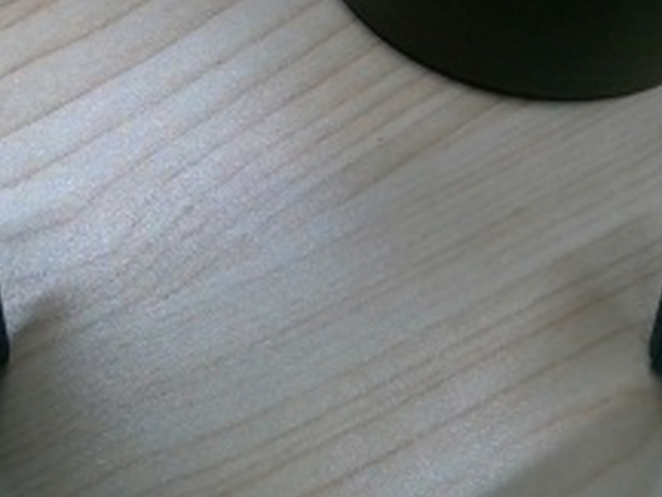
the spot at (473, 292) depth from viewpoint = 10 cm
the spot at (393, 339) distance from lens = 10 cm
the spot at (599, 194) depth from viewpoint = 11 cm
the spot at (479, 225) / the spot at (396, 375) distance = 3 cm
